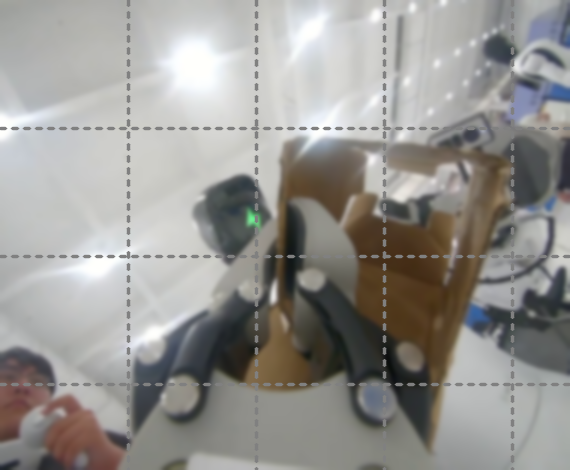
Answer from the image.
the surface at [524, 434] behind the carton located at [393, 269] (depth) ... 0.193 metres.
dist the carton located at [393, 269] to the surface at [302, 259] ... 0.084 metres.
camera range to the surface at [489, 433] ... 0.364 metres.
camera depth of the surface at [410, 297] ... 0.153 metres.
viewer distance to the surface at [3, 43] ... 2.291 metres.
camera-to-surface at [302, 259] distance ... 0.104 metres.
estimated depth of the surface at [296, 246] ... 0.113 metres.
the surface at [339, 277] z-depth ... 0.098 metres.
